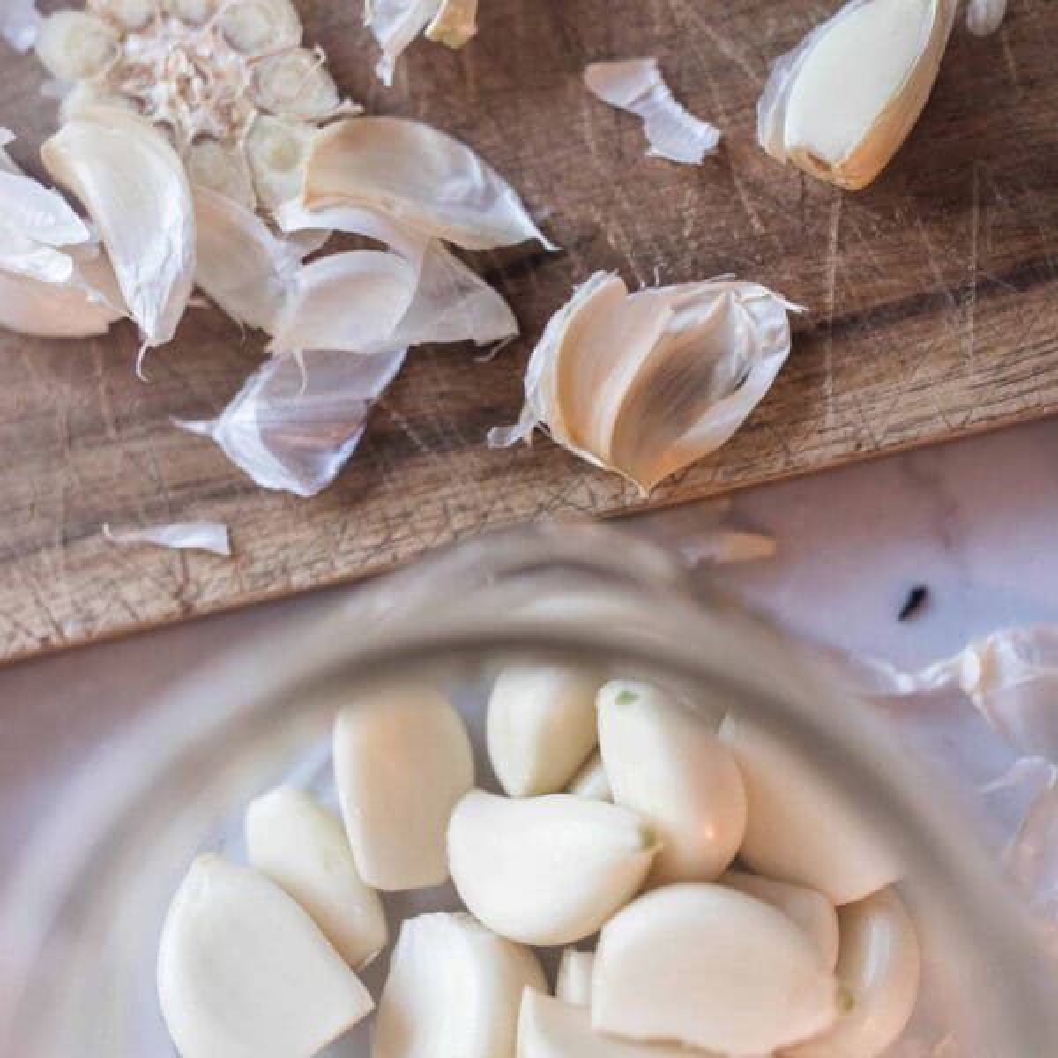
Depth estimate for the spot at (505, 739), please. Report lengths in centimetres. 23.6 centimetres.
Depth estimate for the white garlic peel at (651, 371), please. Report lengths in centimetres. 27.7 centimetres.
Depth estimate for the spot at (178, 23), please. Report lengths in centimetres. 28.4 centimetres.
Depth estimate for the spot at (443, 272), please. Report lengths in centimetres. 28.0 centimetres.
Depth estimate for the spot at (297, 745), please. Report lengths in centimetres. 24.1 centimetres.
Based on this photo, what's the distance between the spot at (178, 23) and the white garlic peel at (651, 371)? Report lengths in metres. 0.067 metres.
